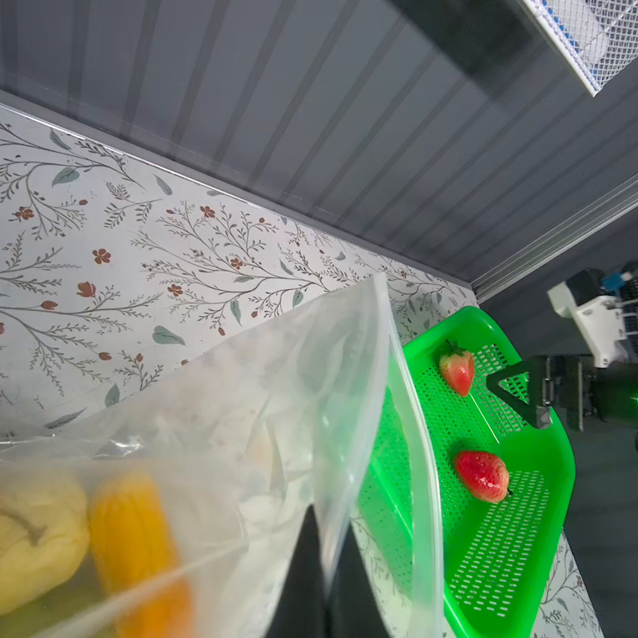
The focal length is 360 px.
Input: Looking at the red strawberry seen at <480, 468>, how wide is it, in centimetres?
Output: 6.4 centimetres
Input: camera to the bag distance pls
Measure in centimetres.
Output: 20.8 centimetres
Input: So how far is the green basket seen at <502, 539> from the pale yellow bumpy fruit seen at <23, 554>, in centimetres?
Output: 46.9 centimetres
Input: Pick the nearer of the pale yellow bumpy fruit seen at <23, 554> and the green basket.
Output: the pale yellow bumpy fruit
